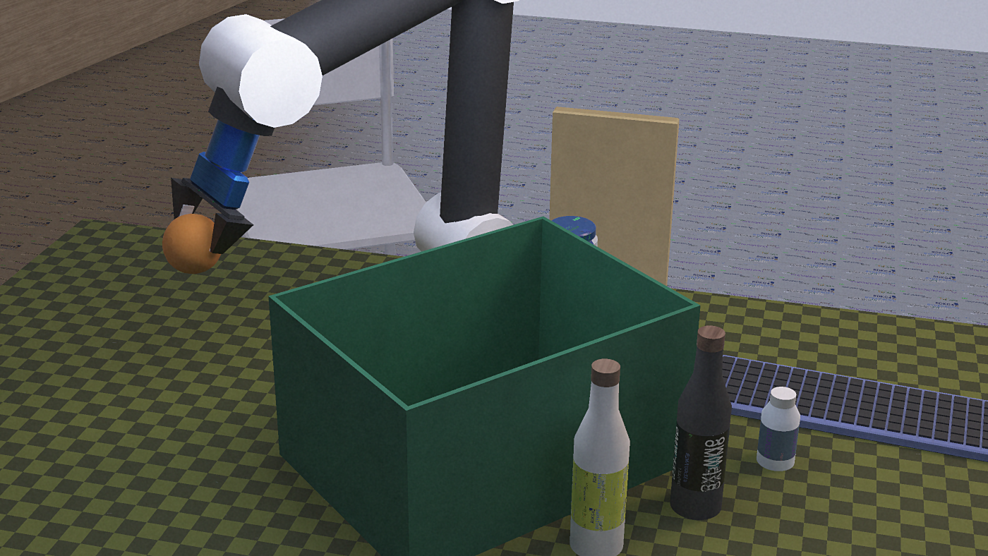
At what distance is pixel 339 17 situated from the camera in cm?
173.6

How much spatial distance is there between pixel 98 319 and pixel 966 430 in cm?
120.3

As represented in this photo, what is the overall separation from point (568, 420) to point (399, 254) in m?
2.595

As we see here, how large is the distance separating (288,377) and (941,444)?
0.805 meters

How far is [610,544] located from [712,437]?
165 millimetres

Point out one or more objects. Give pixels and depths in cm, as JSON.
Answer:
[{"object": "keyboard", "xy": [864, 408], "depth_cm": 180.6}]

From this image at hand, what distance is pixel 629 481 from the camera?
5.470ft

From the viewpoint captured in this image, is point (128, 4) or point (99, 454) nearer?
point (99, 454)

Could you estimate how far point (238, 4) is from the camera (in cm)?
642.6

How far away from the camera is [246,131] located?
1.714 meters

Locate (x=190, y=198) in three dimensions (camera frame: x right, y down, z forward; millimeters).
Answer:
(-390, -102, 1804)

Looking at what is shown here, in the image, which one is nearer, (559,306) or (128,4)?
(559,306)

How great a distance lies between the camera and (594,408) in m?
1.484

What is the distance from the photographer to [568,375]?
1.533 metres

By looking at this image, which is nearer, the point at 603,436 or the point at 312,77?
the point at 603,436

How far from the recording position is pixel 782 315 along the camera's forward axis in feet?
6.774

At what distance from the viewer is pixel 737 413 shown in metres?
1.814

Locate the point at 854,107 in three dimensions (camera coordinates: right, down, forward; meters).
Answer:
(1.357, -0.641, 5.281)
